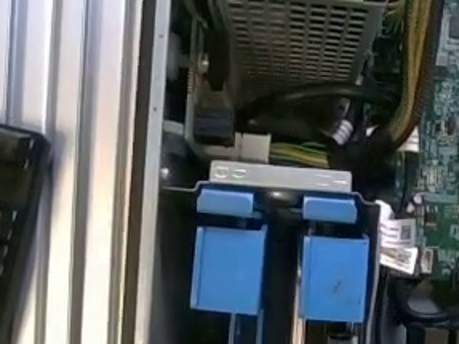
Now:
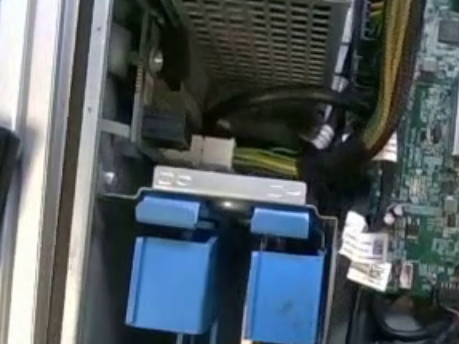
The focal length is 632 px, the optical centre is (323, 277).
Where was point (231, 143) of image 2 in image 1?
[267, 138]
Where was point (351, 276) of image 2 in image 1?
[382, 260]
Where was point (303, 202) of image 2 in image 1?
[348, 189]
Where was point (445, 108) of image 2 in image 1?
[458, 100]
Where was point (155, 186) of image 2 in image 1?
[212, 179]
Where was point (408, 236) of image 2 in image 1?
[427, 223]
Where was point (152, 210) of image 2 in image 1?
[213, 201]
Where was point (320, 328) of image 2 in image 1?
[367, 306]
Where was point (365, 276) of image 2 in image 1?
[394, 260]
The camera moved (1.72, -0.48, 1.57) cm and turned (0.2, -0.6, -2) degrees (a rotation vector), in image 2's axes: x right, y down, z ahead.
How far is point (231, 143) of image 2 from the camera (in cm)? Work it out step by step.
In image 1: (267, 138)
Lens distortion: small
With the camera's turn undone = (267, 138) rotated by (-0.2, 0.6, 2) degrees = (279, 139)
Disparity in x = 279 − 231 = 48 px
Pixels from centre = 279 − 323 = -44 px
Depth = (focal length × move right − pixels from centre × move ahead) / disparity = (632 × 1.72 − (-44) × 1.57) / 48 = (1087.04 − (-69.08)) / 48 = 1156.12 / 48 = 24.1 cm
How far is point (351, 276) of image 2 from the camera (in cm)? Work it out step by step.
In image 1: (382, 260)
Lens distortion: small
With the camera's turn undone = (382, 260) rotated by (-0.2, 0.6, 2) degrees = (389, 264)
Disparity in x = 389 − 351 = 38 px
Pixels from centre = 389 − 323 = 66 px
Depth = (focal length × move right − pixels from centre × move ahead) / disparity = (632 × 1.72 − 66 × 1.57) / 38 = (1087.04 − 103.62) / 38 = 983.42 / 38 = 25.9 cm
